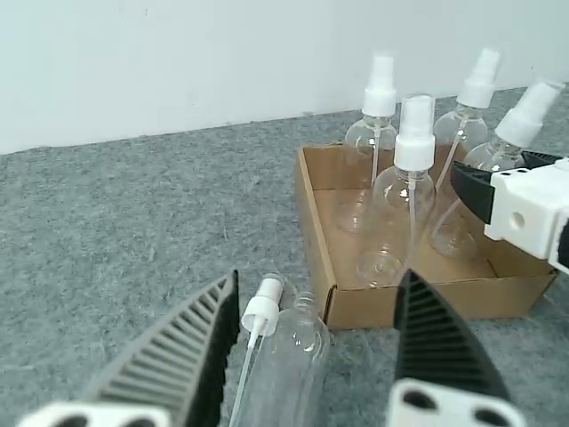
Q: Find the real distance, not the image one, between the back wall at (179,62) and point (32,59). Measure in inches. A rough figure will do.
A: Around 5 inches.
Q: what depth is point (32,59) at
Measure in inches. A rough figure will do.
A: It's about 15 inches away.
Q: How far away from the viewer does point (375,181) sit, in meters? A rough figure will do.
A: About 0.27 meters from the camera.
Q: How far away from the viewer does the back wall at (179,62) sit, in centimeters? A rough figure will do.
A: It's roughly 42 centimeters from the lens.
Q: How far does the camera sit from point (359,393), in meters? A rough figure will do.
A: Its depth is about 0.25 meters.
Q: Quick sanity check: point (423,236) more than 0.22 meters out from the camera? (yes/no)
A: yes
